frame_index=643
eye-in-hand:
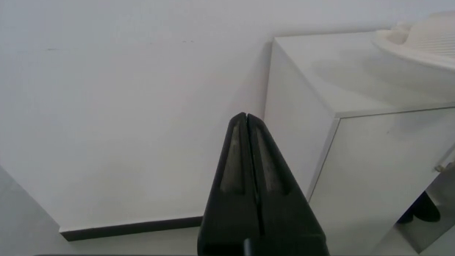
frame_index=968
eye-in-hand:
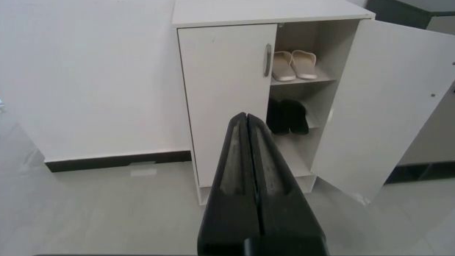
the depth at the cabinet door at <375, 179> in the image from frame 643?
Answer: 42.8 cm.
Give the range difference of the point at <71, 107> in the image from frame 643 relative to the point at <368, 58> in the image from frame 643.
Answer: 12.1 cm.
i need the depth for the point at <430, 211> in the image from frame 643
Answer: 63.6 cm.
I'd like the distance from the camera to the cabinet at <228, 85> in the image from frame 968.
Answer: 66.2 cm.
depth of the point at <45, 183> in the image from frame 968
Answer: 106.1 cm.
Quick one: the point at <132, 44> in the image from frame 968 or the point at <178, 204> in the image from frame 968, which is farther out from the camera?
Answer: The point at <178, 204> in the image from frame 968.
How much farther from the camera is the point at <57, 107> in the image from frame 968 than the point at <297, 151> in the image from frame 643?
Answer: 48.6 cm.
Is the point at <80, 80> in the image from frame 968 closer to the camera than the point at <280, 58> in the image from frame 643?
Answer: No.
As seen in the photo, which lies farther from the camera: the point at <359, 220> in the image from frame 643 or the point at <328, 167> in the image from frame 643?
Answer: The point at <359, 220> in the image from frame 643.
